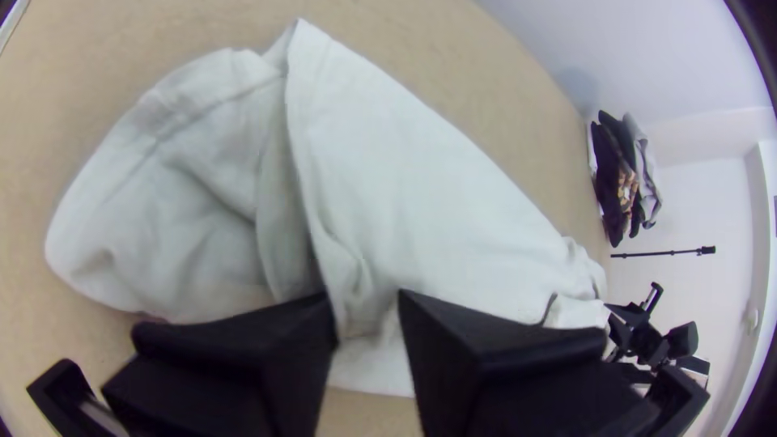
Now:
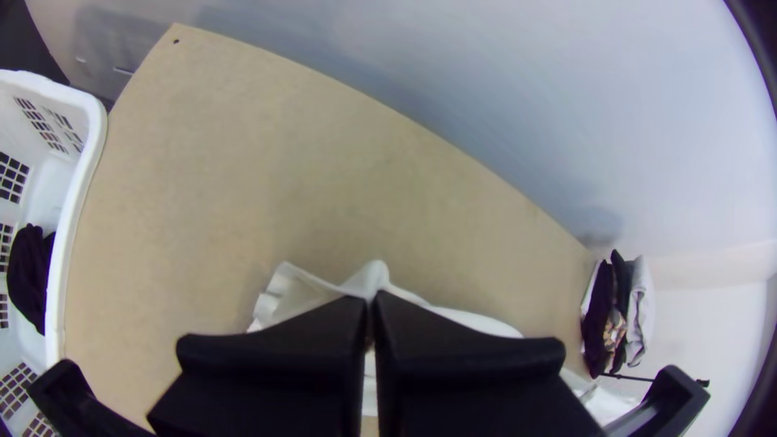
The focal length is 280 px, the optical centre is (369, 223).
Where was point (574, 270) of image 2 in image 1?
[573, 125]
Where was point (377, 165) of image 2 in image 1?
out of view
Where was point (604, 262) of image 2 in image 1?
[594, 123]
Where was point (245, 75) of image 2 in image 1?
out of view
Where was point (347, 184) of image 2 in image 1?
out of view
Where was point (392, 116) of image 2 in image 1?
out of view
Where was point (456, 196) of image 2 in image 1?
[458, 15]
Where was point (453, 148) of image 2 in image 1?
out of view
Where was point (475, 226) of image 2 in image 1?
[486, 48]
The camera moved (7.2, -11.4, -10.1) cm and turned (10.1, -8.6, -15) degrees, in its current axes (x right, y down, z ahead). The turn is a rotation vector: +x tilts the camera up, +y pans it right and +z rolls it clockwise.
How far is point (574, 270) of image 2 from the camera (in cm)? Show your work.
Match in image 1: (573, 125)
Lens distortion: too large to triangulate
Depth ≈ 50.4 cm
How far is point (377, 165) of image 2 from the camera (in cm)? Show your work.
Match in image 1: out of view, so can't triangulate
Depth ≈ 29.7 cm
